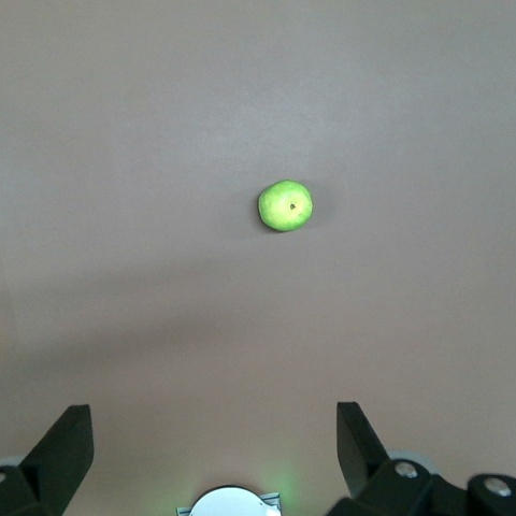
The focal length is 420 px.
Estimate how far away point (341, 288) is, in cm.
69.2
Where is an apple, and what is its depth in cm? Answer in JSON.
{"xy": [285, 206], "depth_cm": 59.9}
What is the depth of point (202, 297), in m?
0.68
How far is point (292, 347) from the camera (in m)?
0.70
